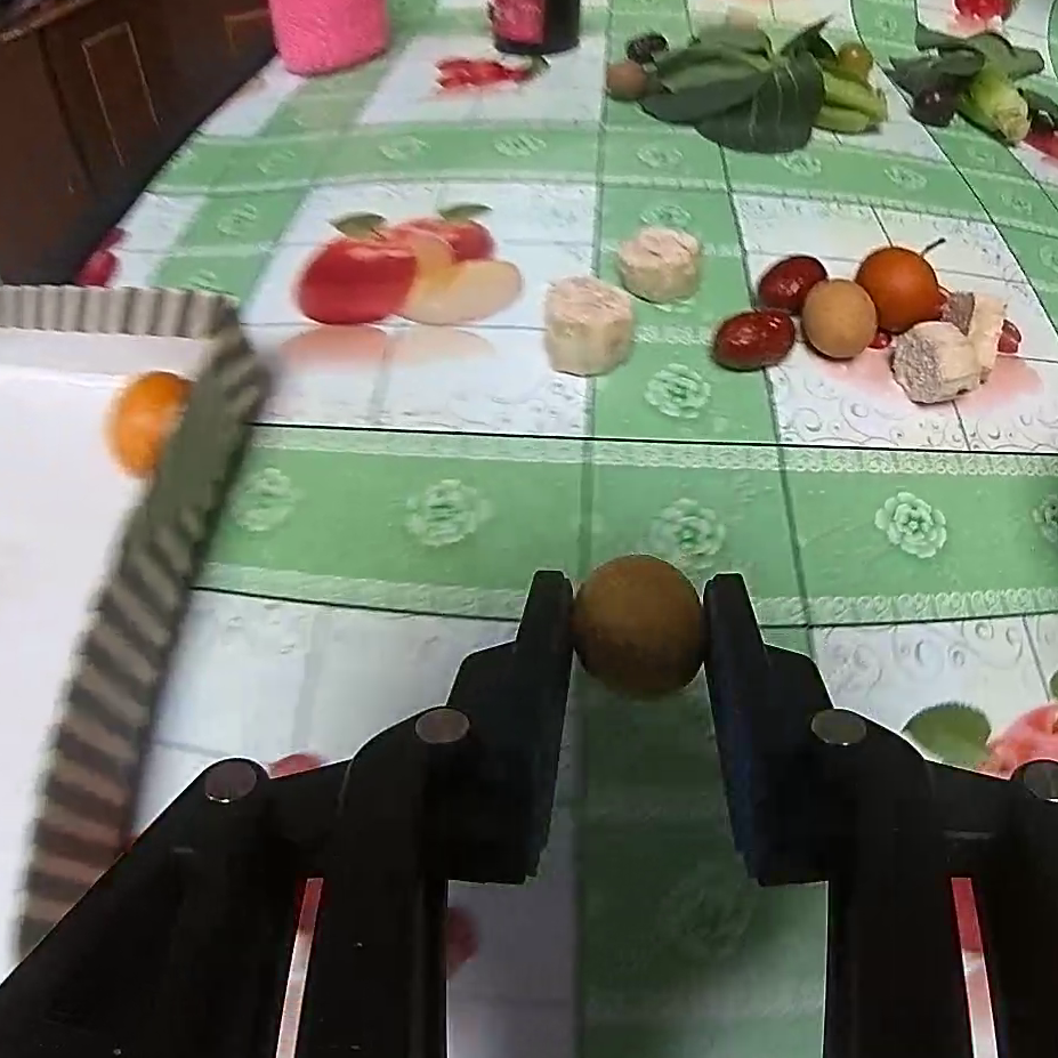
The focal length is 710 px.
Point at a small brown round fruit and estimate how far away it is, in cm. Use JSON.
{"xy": [639, 634], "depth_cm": 10.9}
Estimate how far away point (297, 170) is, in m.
0.301
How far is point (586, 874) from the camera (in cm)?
13.2
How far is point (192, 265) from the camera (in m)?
0.254
